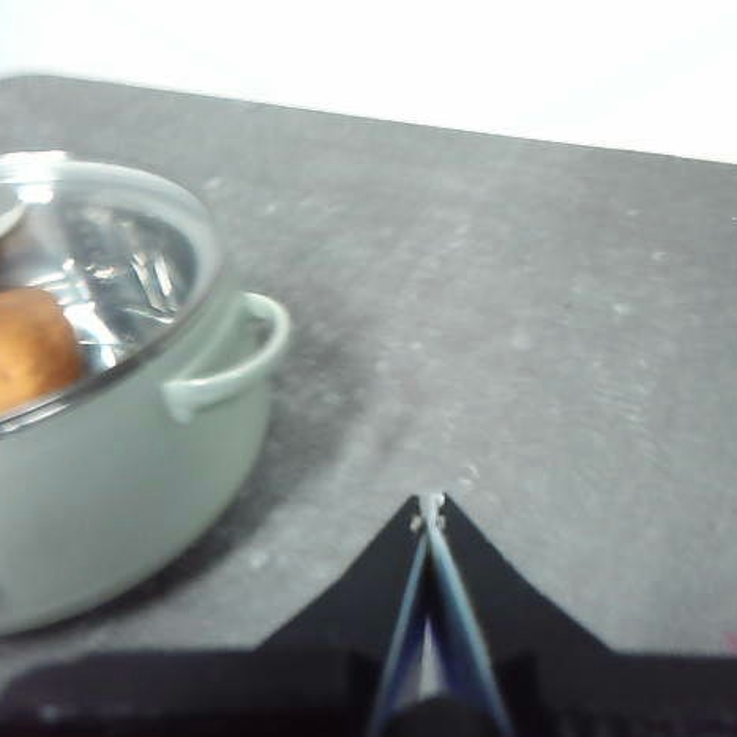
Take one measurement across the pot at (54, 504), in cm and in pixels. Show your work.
True span ≈ 23.5 cm
Edge pixels: (96, 603), (105, 164)
Span in the image = √((105 − 96)² + (603 − 164)²) = 439 px
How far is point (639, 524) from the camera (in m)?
0.39
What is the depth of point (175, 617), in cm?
35.2
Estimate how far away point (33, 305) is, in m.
0.37
